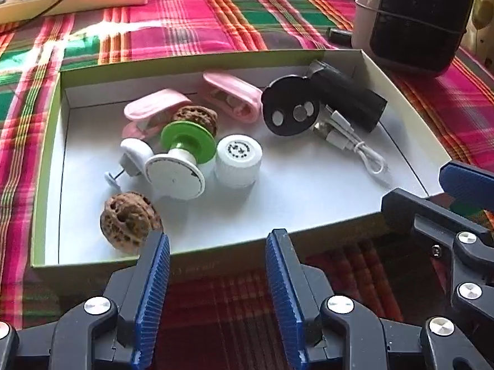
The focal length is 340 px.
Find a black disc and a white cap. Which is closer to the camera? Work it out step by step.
Black disc: pixel (289, 113), depth ~ 23.0 cm
White cap: pixel (238, 155), depth ~ 19.7 cm
Comparison: 19.7 < 23.0
Closer to the camera: white cap
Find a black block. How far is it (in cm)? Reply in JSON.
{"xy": [350, 99], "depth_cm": 23.5}
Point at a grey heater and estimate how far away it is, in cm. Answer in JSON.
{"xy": [413, 7], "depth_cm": 25.7}
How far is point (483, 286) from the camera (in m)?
0.070
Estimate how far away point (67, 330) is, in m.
0.068
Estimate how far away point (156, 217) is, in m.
0.165
